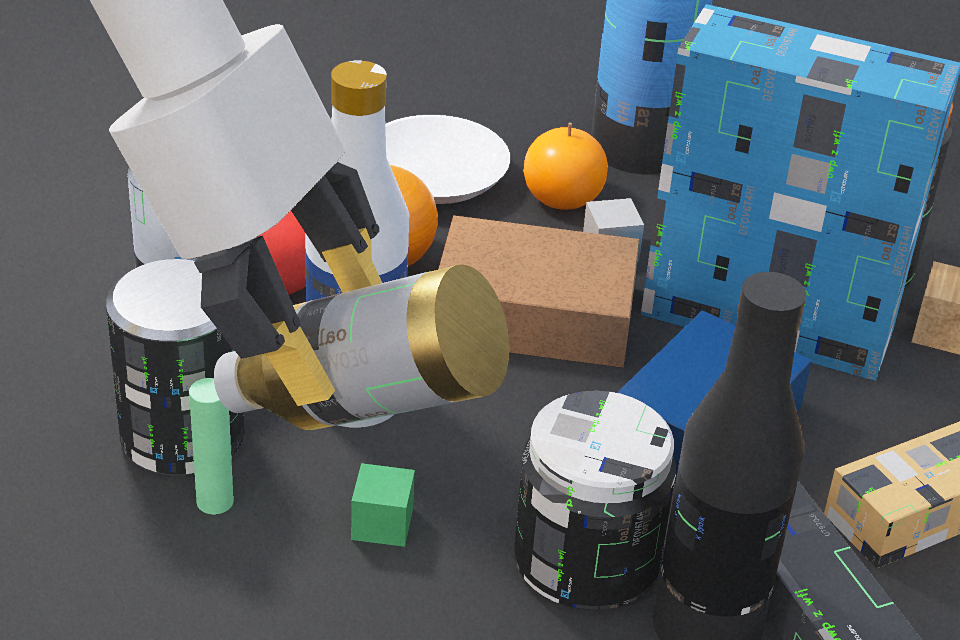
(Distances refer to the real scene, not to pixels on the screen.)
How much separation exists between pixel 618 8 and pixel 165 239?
1.269 ft

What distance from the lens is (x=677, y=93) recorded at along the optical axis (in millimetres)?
1055

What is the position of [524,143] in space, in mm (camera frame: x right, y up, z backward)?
(34, 135, -1324)

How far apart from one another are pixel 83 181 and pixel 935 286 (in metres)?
0.603

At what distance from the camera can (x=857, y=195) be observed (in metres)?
1.048

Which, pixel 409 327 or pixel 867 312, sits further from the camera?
pixel 867 312

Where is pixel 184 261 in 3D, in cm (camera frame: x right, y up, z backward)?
(-17.1, 3.4, -100.2)

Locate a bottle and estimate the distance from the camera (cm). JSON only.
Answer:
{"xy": [385, 351], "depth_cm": 76.0}

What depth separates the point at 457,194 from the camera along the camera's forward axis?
122.3 centimetres

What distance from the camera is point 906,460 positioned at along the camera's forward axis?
1.008 metres

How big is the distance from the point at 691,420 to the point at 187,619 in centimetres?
29.4

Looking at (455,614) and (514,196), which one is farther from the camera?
(514,196)

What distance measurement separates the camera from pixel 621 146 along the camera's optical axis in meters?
1.290

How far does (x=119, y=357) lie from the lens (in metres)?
0.975

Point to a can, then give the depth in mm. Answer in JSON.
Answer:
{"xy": [162, 363], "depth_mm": 961}

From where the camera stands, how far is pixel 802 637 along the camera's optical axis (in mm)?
922

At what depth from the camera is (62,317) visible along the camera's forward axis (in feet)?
3.707

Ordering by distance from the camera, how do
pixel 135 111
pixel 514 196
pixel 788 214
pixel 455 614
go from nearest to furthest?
pixel 135 111, pixel 455 614, pixel 788 214, pixel 514 196

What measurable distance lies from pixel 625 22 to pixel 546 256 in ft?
0.662
